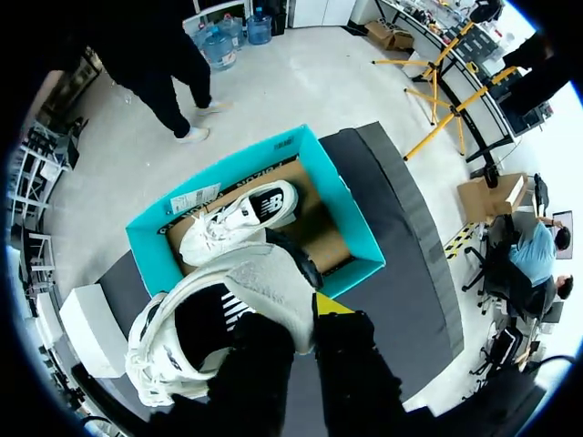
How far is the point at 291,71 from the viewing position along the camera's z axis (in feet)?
4.45

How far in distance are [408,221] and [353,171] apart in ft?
0.68

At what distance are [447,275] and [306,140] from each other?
1.932 feet

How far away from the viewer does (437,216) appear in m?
1.37

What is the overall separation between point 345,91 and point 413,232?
1518 mm

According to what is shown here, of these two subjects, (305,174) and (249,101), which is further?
(249,101)

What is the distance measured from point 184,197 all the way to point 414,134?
6.053 feet

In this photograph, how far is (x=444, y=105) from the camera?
1106 mm

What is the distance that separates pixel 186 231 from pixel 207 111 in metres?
1.37

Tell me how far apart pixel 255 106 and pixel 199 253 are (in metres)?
1.38

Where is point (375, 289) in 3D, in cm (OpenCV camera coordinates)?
(18.3, 17.1, 45.2)

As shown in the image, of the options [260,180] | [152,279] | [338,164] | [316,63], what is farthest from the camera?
[316,63]

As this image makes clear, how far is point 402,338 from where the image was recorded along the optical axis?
448mm

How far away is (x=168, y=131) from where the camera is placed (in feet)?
3.87

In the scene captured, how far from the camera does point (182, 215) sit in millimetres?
377

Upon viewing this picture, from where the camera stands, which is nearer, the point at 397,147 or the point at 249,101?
the point at 249,101

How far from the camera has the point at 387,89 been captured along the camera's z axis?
145.6cm

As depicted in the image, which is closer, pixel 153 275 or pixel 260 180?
pixel 153 275

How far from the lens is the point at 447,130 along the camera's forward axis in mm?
1495

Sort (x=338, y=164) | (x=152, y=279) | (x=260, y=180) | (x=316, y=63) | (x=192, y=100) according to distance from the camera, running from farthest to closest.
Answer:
(x=316, y=63) > (x=192, y=100) > (x=338, y=164) > (x=260, y=180) > (x=152, y=279)

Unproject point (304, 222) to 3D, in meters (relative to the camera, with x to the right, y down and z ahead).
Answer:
(-0.001, -0.003, 0.440)

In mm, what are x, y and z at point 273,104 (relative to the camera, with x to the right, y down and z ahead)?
(-252, -961, 1304)

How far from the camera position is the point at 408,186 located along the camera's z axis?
0.49m
